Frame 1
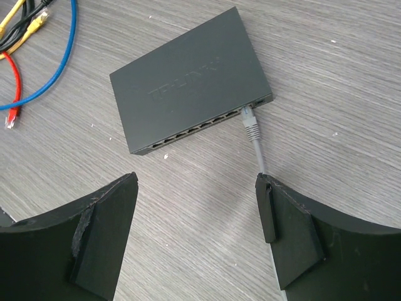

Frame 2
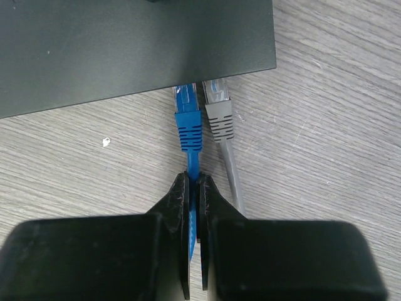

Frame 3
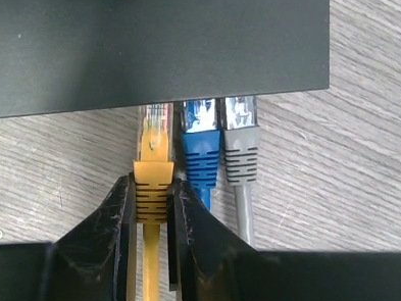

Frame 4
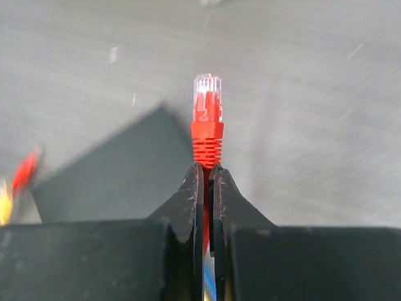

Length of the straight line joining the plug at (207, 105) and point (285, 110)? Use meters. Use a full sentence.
The actual distance between the plug at (207, 105) and point (285, 110) is close to 0.168 m.
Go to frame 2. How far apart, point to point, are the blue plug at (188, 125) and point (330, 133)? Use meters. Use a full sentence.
The distance from the blue plug at (188, 125) to point (330, 133) is 0.085 m.
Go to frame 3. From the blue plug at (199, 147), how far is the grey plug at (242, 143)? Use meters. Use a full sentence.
distance from the blue plug at (199, 147) to the grey plug at (242, 143) is roughly 0.016 m
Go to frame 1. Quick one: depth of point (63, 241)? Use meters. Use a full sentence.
Relative to the camera, point (63, 241) sits at a depth of 0.072 m.
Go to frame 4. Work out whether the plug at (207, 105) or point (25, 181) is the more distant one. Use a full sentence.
Between point (25, 181) and the plug at (207, 105), the one that lies farther from the camera is point (25, 181).
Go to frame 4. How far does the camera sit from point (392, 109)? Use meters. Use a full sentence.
In camera coordinates, point (392, 109) has a depth of 0.268 m.
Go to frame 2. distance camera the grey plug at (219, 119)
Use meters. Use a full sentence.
In camera coordinates, the grey plug at (219, 119) has a depth of 0.125 m.
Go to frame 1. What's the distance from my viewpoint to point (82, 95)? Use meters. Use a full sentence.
From the look of it, point (82, 95) is 0.326 m from the camera.
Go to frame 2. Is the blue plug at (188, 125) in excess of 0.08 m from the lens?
yep
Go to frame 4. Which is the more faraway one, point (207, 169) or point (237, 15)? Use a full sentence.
From the camera's viewpoint, the farther of point (207, 169) and point (237, 15) is point (237, 15).
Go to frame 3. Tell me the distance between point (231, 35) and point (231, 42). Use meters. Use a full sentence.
Measured point to point, point (231, 35) and point (231, 42) are 0.002 m apart.
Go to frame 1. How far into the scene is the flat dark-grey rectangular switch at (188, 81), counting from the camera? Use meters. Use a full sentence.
The picture puts the flat dark-grey rectangular switch at (188, 81) at a depth of 0.251 m.
